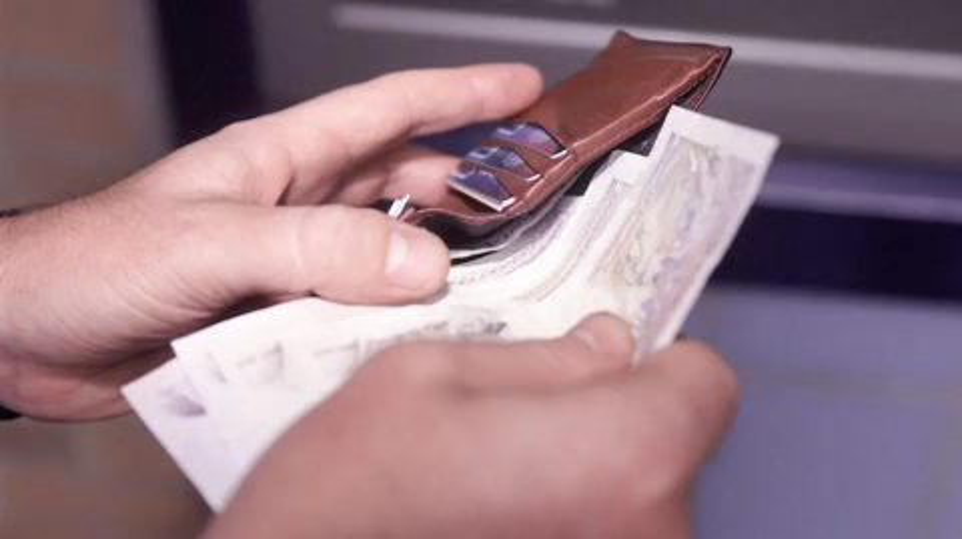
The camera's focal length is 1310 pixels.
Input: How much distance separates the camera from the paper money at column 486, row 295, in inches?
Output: 11.7 inches
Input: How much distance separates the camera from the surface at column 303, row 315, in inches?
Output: 11.2 inches
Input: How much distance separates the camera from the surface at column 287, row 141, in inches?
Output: 13.3 inches
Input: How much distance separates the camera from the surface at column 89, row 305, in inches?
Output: 12.2 inches
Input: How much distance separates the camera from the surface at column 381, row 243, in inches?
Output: 11.1 inches
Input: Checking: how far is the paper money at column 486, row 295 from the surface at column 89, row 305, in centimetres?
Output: 9.4 centimetres
